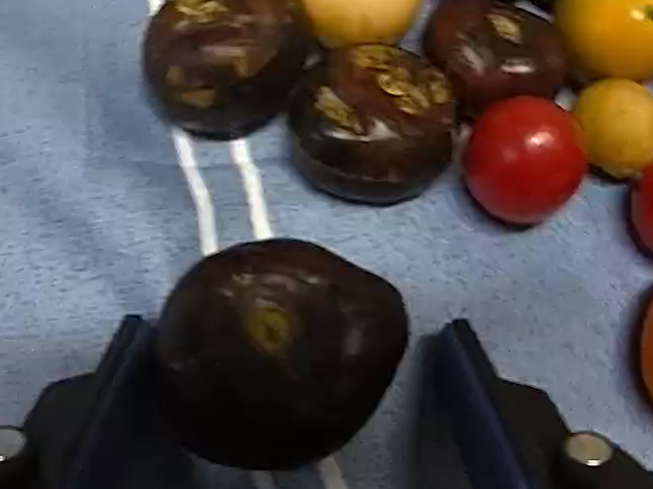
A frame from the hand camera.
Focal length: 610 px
Suppose a calibration error shifted a marker from the pale fruit at 620,115 to the dark purple round fruit at 279,342. In which direction is the shift, right or left?
left
Going straight to the big dark purple fruit at 373,124 from the pale fruit at 620,115, does the wrist move toward the image's left or right side?
left
